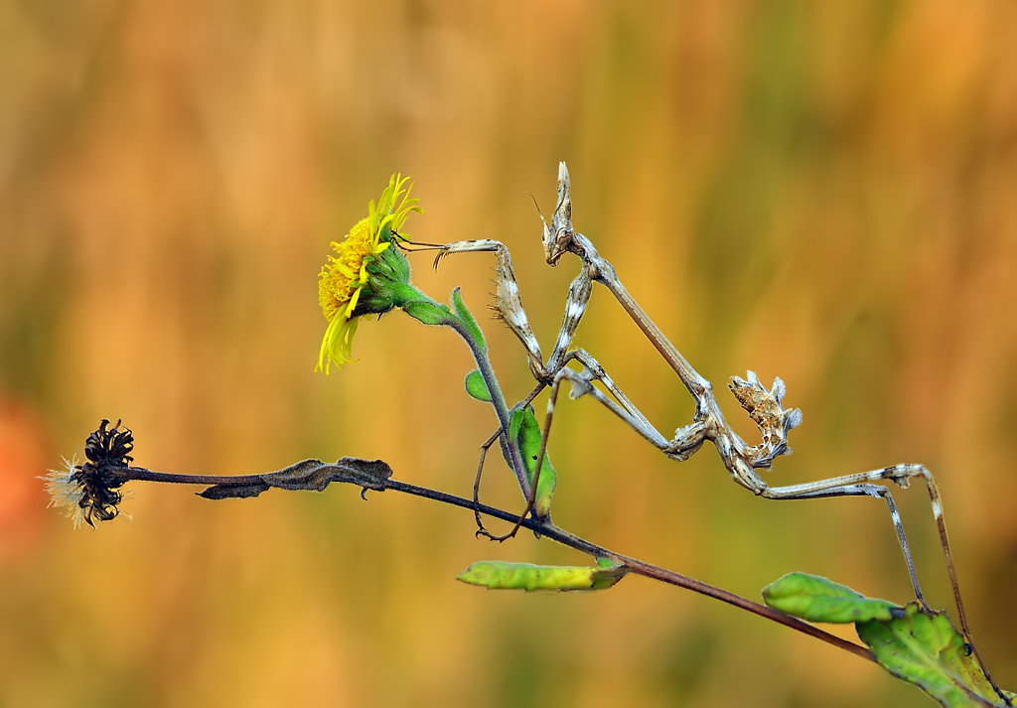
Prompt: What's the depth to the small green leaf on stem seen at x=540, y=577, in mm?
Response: 96 mm

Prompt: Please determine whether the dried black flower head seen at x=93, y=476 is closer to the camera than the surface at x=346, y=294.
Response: yes

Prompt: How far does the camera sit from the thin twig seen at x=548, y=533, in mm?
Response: 103 mm

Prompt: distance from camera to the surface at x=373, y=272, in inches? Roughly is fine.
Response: 5 in

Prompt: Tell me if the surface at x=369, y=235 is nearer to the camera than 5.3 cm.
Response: no

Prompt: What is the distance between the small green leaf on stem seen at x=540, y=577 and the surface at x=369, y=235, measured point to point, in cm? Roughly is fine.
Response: 5 cm

